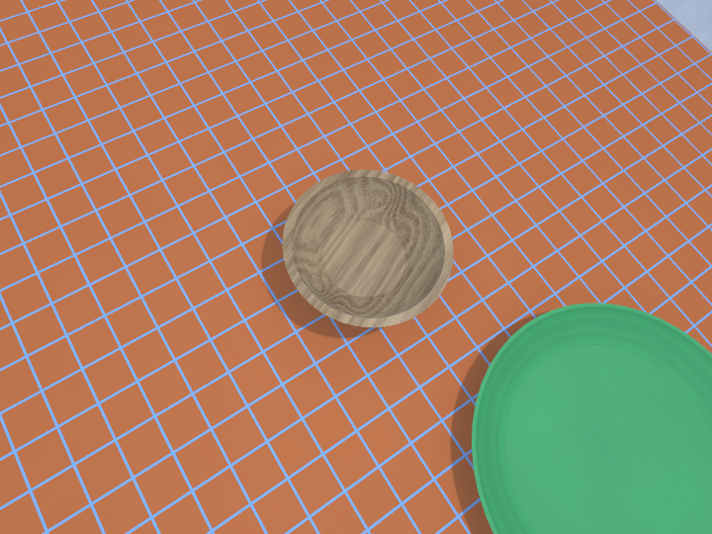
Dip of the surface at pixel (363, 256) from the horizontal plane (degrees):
0
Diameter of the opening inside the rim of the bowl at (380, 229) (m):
0.08
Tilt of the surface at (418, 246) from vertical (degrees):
46
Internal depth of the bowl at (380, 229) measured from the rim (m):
0.02
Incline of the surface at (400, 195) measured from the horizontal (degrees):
55
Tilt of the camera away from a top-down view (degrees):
22
